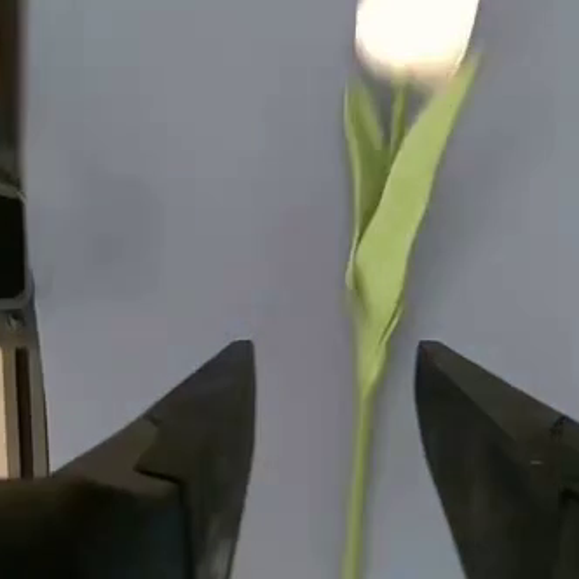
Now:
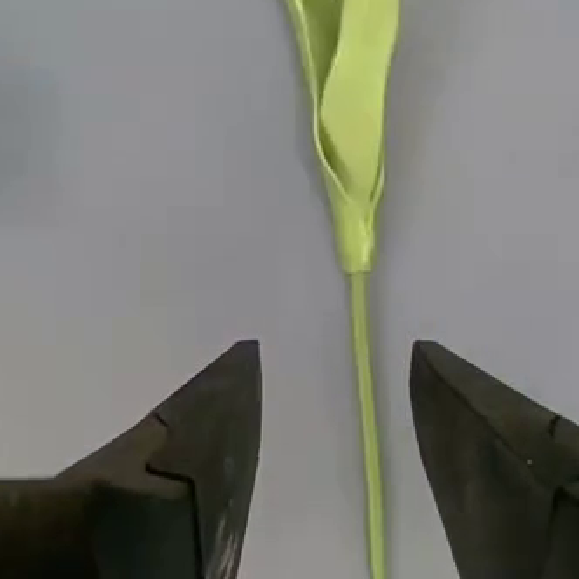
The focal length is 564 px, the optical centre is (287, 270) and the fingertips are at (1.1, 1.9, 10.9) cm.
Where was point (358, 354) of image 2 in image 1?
[357, 453]
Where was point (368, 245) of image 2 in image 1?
[378, 369]
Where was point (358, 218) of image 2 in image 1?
[371, 347]
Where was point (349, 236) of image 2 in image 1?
[362, 361]
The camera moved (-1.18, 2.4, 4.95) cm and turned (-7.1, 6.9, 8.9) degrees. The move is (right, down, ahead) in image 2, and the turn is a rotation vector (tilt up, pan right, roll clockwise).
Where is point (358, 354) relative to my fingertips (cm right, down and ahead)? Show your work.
Same point in image 1: (357, 453)
Lens distortion: small
Without the rotation = (357, 453) rotated by (7.1, -6.9, -8.9) degrees = (309, 370)
Disparity in x = 309 - 358 = -49 px
Pixels from centre = 309 - 287 = 22 px
Depth = (focal length * move right - pixels from centre * move ahead) / disparity = (564 * (-1.18) - 22 * 4.95) / (-49) = (-665.52 - 108.9) / (-49) = -774.42 / (-49) = 15.8 cm
Right of the camera = (x - centre x) * depth / focal length = (358 - 287) * 15.8 / 564 = 2.0 cm
Down from the camera = (y - centre y) * depth / focal length = (354 - 270) * 15.8 / 564 = 2.4 cm
From the fingertips = (right, down, depth) - fingertips = (2.0, 2.4, 15.8) - (1.1, 1.9, 10.9) = (0.9, 0.5, 4.9) cm
Between the fingers? no
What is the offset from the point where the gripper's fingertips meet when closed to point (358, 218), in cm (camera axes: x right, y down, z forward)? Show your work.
Same point in image 1: (371, 347)
Lens distortion: small
Without the rotation = (371, 347) rotated by (7.1, -6.9, -8.9) degrees = (308, 268)
Disparity in x = 308 - 358 = -50 px
Pixels from centre = 308 - 287 = 21 px
Depth = (focal length * move right - pixels from centre * move ahead) / disparity = (564 * (-1.18) - 21 * 4.95) / (-50) = (-665.52 - 103.95) / (-50) = -769.47 / (-50) = 15.4 cm
Right of the camera = (x - centre x) * depth / focal length = (358 - 287) * 15.4 / 564 = 1.9 cm
Down from the camera = (y - centre y) * depth / focal length = (218 - 270) * 15.4 / 564 = -1.4 cm
From the fingertips = (right, down, depth) - fingertips = (1.9, -1.4, 15.4) - (1.1, 1.9, 10.9) = (0.8, -3.3, 4.5) cm
Between the fingers? no
